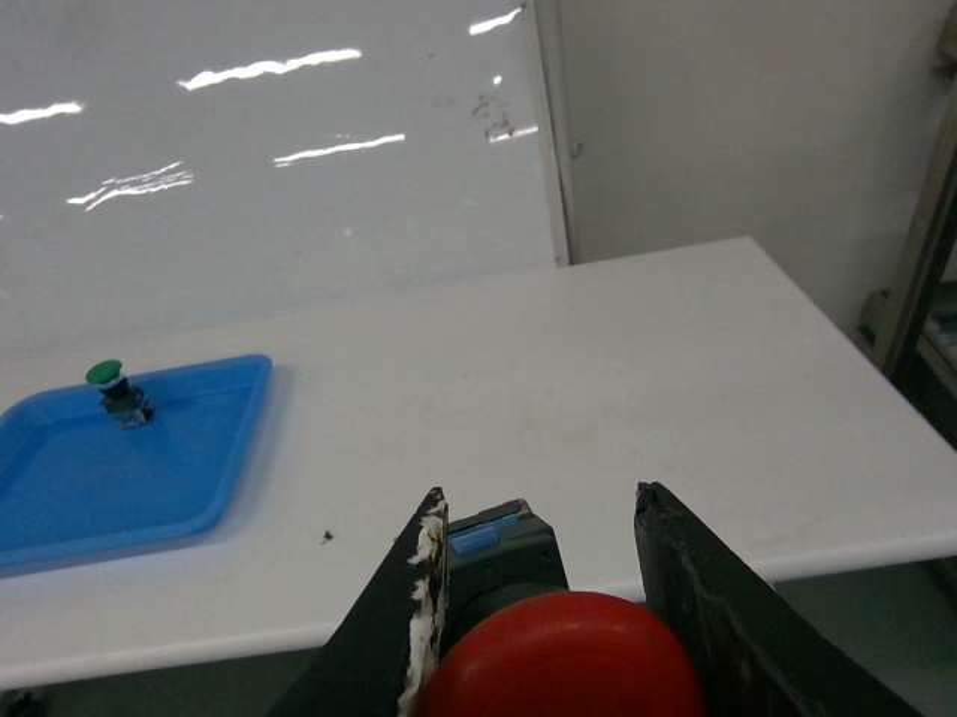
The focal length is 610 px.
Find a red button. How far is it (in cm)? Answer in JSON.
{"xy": [562, 659], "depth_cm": 6.6}
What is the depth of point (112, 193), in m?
0.79
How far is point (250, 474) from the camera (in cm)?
58.1
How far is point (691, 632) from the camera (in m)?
0.08
